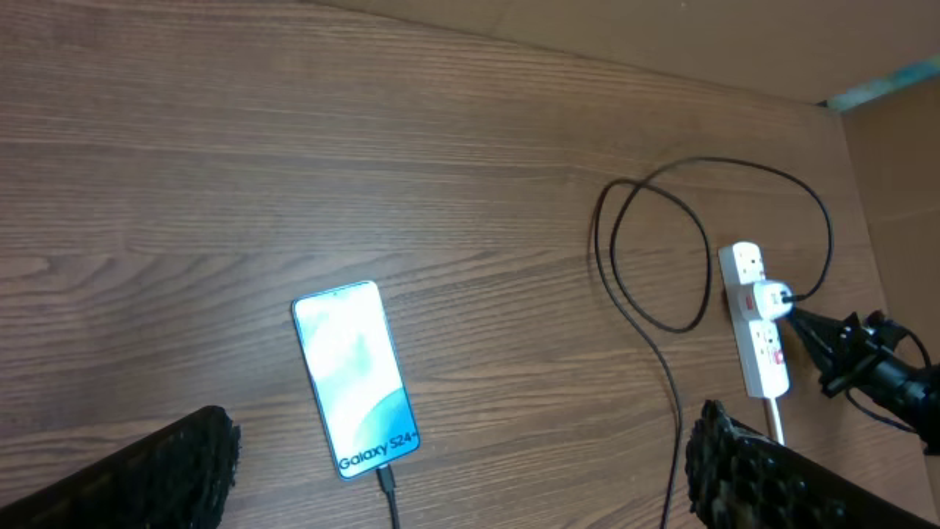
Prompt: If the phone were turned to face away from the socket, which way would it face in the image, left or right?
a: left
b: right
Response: a: left

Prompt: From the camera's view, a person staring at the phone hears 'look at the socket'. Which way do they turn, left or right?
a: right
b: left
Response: a: right

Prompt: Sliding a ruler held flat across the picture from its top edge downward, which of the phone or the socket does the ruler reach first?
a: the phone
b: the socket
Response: b: the socket

